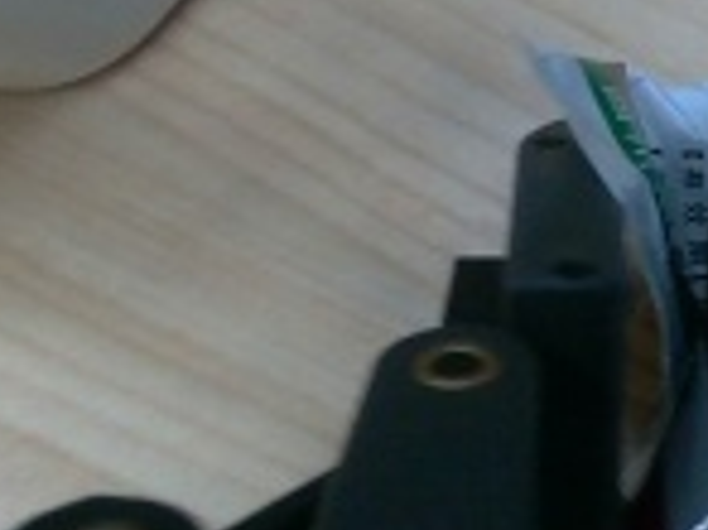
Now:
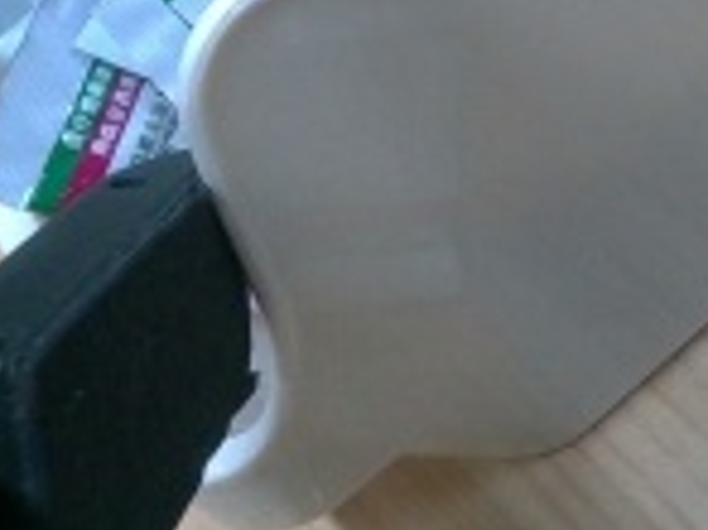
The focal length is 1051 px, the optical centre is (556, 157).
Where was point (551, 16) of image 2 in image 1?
out of view
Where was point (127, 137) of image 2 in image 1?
out of view
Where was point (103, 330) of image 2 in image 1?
on the gripper
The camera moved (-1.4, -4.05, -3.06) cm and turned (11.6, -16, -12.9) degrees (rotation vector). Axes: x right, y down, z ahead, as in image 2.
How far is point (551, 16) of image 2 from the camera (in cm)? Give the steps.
Same point in image 1: out of view, so can't triangulate
Depth by eye ≈ 9.3 cm
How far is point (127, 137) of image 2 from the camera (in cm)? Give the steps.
Same point in image 1: out of view, so can't triangulate
Depth by eye ≈ 14.2 cm
